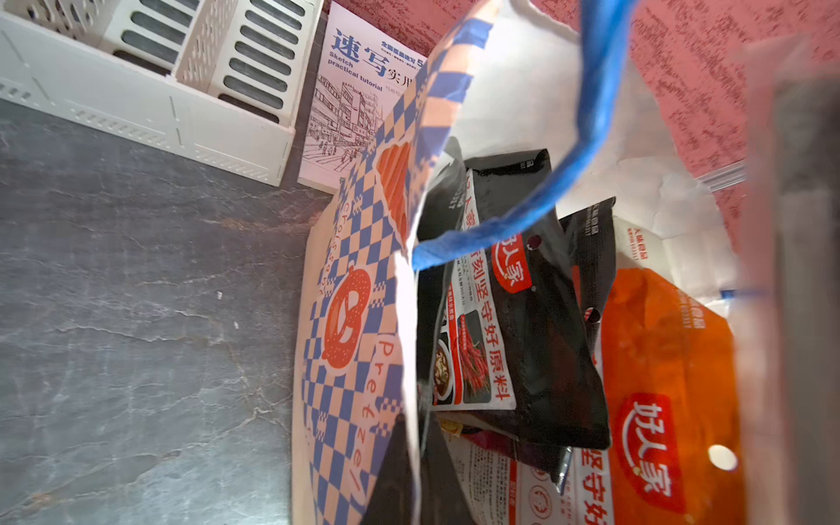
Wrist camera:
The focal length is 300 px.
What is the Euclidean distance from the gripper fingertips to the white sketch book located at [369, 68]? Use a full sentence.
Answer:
Measured from the fingertips, the white sketch book is 17.2 in away.
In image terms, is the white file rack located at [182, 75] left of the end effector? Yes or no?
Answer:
yes
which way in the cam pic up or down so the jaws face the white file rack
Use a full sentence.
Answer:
In image space, the end effector points at the white file rack after moving up.
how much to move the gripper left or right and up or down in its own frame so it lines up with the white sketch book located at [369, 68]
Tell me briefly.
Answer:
You'd move 2.6 in to the left and 5.0 in up.
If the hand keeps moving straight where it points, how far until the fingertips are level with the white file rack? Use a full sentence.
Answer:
Counting only the direction the gripper points, the white file rack is ahead of the jaw tips by 7.7 in.
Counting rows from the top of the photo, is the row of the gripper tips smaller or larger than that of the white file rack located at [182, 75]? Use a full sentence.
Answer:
The row number is larger for the gripper tips.
